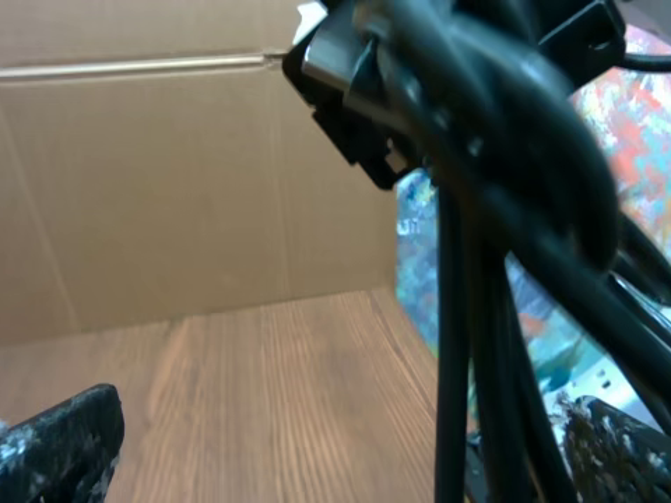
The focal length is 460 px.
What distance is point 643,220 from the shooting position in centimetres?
99.7

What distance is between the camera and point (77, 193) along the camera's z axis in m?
0.723

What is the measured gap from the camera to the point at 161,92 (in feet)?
2.258

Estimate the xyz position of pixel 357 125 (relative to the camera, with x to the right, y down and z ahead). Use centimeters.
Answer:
(0.9, -5.1, 18.4)

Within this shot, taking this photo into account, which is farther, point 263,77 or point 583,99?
point 583,99

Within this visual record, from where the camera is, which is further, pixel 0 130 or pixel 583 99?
pixel 583 99

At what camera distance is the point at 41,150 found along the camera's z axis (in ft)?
2.256

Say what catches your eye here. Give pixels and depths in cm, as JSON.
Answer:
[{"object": "plain cardboard wall", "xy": [112, 196], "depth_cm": 73.5}]

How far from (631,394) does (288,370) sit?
495 mm

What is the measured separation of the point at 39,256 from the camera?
0.751 metres

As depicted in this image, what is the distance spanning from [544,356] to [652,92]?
2.082 feet

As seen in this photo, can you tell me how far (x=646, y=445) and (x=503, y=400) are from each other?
23mm

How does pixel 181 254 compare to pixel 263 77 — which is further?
pixel 181 254

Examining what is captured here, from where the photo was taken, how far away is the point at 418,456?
1.795 feet

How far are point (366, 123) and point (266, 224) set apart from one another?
0.635 meters

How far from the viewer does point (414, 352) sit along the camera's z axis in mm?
723

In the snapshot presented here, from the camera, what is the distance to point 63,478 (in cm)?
7.9

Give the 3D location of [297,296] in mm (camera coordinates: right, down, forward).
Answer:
(-73, 87, 880)
